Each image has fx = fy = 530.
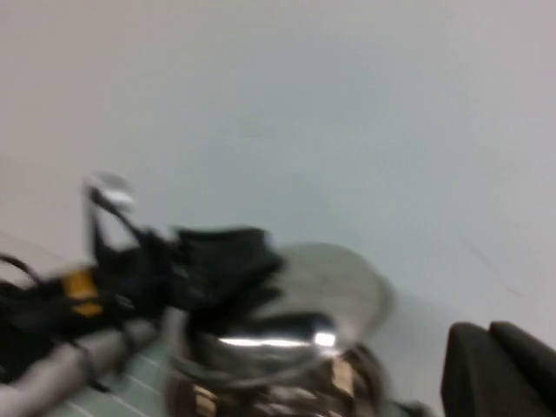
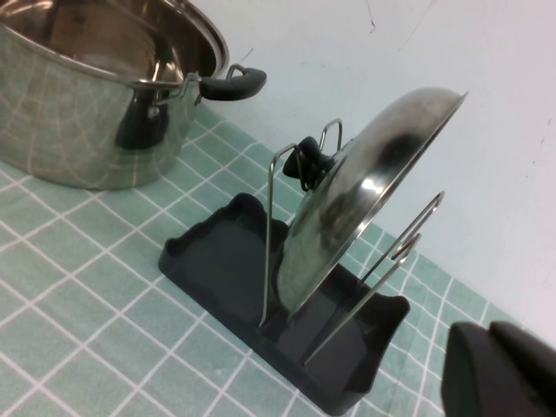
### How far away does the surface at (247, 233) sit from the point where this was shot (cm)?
52.2 centimeters

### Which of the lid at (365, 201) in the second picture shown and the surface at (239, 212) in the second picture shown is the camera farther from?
the surface at (239, 212) in the second picture shown

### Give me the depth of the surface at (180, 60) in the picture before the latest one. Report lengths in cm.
66.0 centimeters

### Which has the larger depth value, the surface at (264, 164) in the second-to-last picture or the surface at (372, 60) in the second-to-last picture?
the surface at (264, 164) in the second-to-last picture

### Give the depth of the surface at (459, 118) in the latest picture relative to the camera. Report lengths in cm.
54.1 centimeters

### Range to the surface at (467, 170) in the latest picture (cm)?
56.1 centimeters

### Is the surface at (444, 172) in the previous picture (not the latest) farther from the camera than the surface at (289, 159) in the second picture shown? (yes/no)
yes

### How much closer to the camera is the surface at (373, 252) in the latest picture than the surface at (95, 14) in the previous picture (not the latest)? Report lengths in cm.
10.0 centimeters

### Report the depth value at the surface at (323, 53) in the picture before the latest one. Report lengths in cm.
55.3 centimeters

